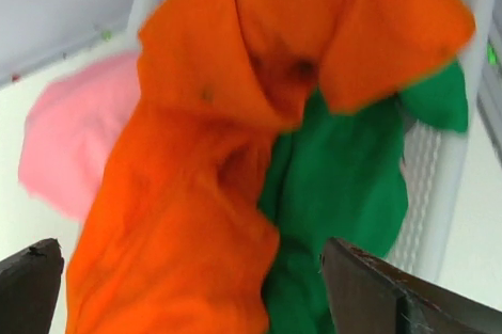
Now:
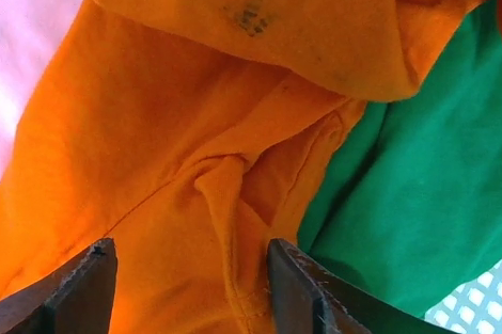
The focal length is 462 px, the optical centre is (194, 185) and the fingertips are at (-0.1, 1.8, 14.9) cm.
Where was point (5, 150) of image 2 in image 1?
[98, 182]
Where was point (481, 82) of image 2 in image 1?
[342, 124]
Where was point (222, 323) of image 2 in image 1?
[215, 257]
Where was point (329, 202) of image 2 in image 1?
[274, 193]
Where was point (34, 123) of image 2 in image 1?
[115, 158]
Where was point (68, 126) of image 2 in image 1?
[130, 162]
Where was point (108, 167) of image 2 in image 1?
[150, 181]
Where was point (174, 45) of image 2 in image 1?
[181, 115]
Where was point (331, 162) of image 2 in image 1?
[268, 169]
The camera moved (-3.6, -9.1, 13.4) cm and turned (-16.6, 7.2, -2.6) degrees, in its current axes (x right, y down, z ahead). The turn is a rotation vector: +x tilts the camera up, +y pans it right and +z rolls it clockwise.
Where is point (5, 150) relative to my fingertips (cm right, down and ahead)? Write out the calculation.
In image 1: (98, 182)
Lens distortion: small
With the camera's turn undone = (98, 182) rotated by (16.6, -7.2, 2.6) degrees = (32, 35)
Shift in y = 35 - 150 = -115 px
Pixels from centre = 35 - 185 = -150 px
Depth = (focal length * move down - pixels from centre * move ahead) / shift = (462 * (-9.1) - (-150) * 13.4) / (-115) = (-4204.2 - (-2010)) / (-115) = -2194.2 / (-115) = 19.1 cm
Right of the camera = (x - centre x) * depth / focal length = (5 - 194) * 19.1 / 462 = -7.8 cm
Down from the camera = (y - centre y) * depth / focal length = (150 - 185) * 19.1 / 462 = -1.4 cm
Offset = (right, down, depth) - fingertips = (-7.8, -1.4, 19.1) - (-0.1, 1.8, 14.9) = (-7.7, -3.2, 4.2) cm
Would closing now pinch that exact spot? no
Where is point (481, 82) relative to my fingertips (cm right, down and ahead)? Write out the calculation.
In image 1: (342, 124)
Lens distortion: small
With the camera's turn undone = (342, 124) rotated by (16.6, -7.2, 2.6) degrees = (295, -11)
Shift in x = 295 - 481 = -186 px
Pixels from centre = 295 - 194 = 101 px
Depth = (focal length * move right - pixels from centre * move ahead) / shift = (462 * (-3.6) - 101 * 13.4) / (-186) = (-1663.2 - 1353.4) / (-186) = -3016.6 / (-186) = 16.2 cm
Right of the camera = (x - centre x) * depth / focal length = (481 - 194) * 16.2 / 462 = 10.1 cm
Down from the camera = (y - centre y) * depth / focal length = (82 - 185) * 16.2 / 462 = -3.6 cm
Offset = (right, down, depth) - fingertips = (10.1, -3.6, 16.2) - (-0.1, 1.8, 14.9) = (10.2, -5.4, 1.3) cm
Would closing now pinch that exact spot? no
